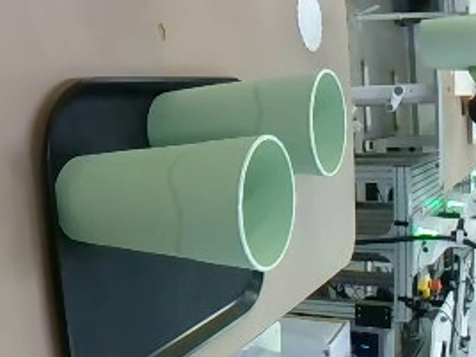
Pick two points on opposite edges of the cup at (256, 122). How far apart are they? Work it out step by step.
Real size ≈ 17.1 cm
Edges: (148, 122), (347, 122)
Apparent size = 347 − 148 = 199 px
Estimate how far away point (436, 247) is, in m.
2.663
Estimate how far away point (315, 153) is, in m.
0.478
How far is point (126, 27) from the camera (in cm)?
52.2
